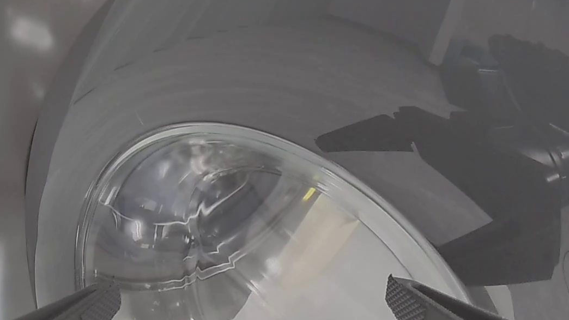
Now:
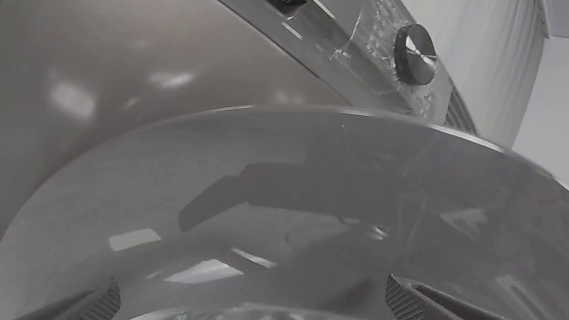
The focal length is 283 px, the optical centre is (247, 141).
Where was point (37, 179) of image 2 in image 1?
[53, 67]
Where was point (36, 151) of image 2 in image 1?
[50, 45]
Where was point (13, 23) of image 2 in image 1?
out of view
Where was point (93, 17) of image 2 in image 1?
out of view
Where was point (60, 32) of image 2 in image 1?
out of view
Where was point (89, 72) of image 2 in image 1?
out of view
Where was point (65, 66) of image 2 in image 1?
out of view
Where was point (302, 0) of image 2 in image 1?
out of view
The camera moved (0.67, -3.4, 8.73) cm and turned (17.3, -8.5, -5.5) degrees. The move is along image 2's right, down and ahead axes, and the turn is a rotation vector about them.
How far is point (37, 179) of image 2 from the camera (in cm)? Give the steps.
In image 1: (53, 67)
Lens distortion: too large to triangulate
Depth by eye ≈ 16.0 cm
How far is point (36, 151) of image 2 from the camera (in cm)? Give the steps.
In image 1: (50, 45)
Lens distortion: too large to triangulate
Depth by eye ≈ 15.6 cm
